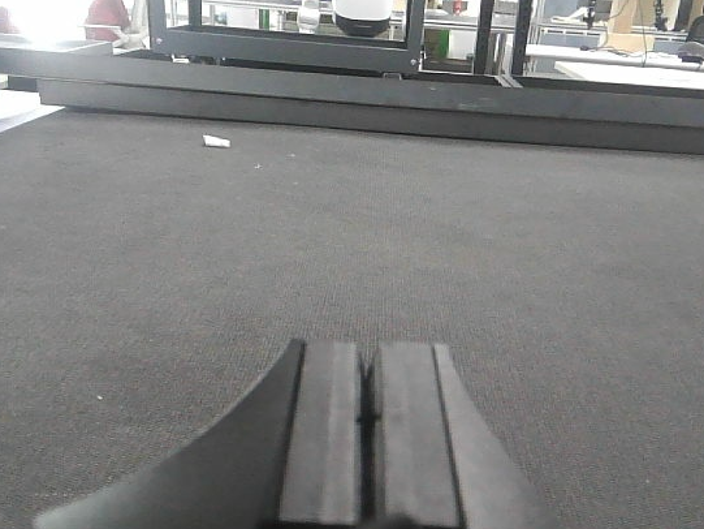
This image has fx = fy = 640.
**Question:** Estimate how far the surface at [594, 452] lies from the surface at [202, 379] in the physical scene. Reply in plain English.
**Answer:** Just about 208 mm.

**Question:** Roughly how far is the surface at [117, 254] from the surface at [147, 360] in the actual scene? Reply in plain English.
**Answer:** Roughly 160 mm in a straight line.

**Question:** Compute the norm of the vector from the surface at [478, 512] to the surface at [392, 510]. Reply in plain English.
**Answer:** It comes to 10 mm.

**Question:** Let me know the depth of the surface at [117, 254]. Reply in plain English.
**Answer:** That's 504 mm.

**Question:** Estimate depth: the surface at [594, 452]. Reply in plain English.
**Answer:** The depth is 326 mm.

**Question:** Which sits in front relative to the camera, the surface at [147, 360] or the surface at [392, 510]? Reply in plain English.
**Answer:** Going with the surface at [392, 510].

